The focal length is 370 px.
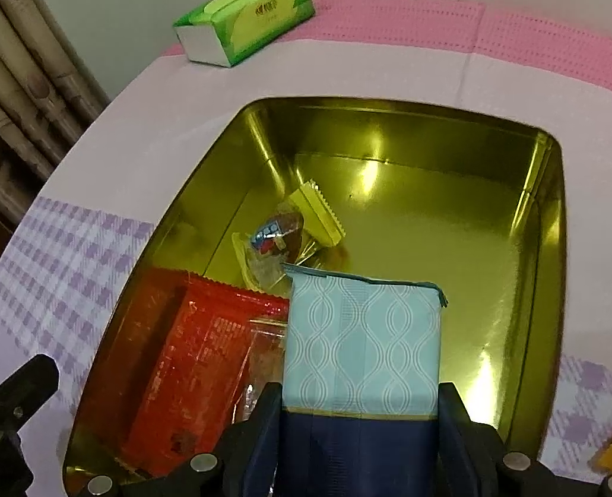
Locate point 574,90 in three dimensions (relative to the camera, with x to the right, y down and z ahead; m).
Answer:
(0.206, -0.139, 0.218)

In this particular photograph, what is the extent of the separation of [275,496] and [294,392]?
3.3cm

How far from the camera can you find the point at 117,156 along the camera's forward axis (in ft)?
1.041

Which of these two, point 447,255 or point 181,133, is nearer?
point 447,255

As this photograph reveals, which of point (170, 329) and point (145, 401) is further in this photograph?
point (170, 329)

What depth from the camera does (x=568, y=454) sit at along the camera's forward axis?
10.6cm

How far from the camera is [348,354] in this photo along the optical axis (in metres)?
0.108

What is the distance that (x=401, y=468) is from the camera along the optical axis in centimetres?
8.8

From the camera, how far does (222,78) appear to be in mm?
338

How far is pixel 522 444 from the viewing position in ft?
0.308

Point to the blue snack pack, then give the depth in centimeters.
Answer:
(358,369), 10.5 centimeters

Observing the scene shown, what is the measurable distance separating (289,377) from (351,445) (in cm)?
2.8

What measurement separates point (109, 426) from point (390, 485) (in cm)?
13.4

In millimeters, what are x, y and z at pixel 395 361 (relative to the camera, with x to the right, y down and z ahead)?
(27, 34, 105)

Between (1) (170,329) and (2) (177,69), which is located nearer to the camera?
(1) (170,329)

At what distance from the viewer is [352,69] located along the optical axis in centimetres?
28.6

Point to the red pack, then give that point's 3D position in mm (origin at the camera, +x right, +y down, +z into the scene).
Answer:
(183, 363), at (-61, 54, 166)

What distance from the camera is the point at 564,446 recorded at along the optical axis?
4.28 inches

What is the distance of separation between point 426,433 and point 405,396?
0.043 feet

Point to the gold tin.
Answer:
(551, 264)
